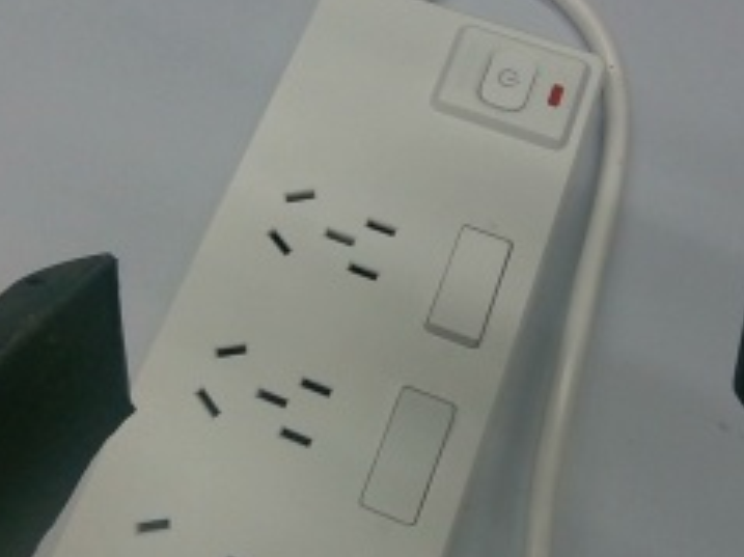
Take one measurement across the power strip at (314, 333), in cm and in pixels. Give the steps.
Physical size: about 8.3 cm
Endpoints: (182, 288), (497, 396)
Size in the image = sqrt((497 - 182)^2 + (396 - 288)^2) = 333 px
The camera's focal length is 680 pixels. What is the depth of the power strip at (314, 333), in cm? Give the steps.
Depth = focal length * physical size / size in the image = 680 * 8.3 / 333 = 16.9 cm
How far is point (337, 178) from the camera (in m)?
0.181
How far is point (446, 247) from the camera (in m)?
0.174
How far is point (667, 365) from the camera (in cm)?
18.8
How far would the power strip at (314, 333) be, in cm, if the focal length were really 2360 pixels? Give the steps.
Depth = focal length * physical size / size in the image = 2360 * 8.3 / 333 = 58.8 cm
